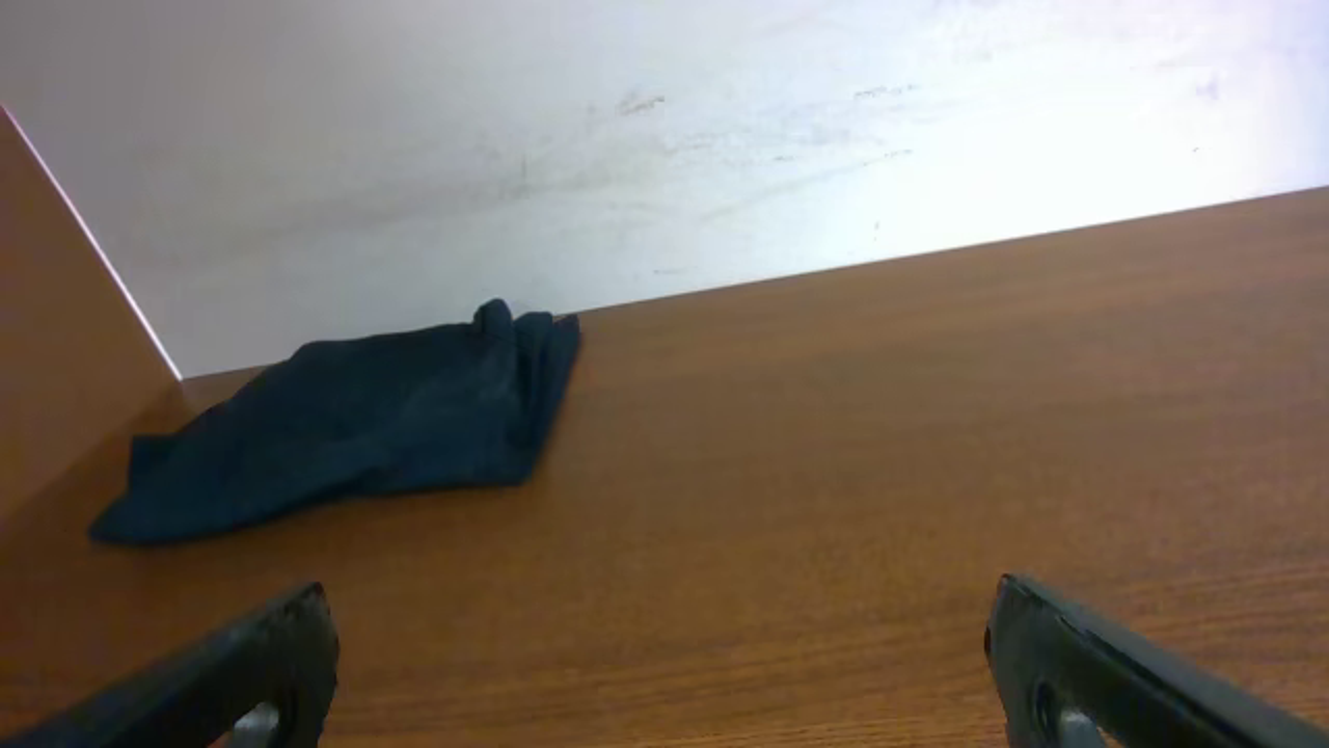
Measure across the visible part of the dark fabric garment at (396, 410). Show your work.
Real span ≈ 31.8 cm
Edge pixels: (132, 455), (566, 382)
Apparent span = √((566 - 132)² + (455 - 382)²) = 440 px
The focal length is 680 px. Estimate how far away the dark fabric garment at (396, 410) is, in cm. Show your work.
Depth = focal length · real span / apparent span = 680 · 31.8 / 440 = 49.1 cm
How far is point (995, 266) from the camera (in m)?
0.56
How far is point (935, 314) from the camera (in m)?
0.51
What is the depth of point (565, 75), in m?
0.55
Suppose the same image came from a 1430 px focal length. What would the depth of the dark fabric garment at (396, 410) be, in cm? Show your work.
Depth = focal length · real span / apparent span = 1430 · 31.8 / 440 = 103.3 cm
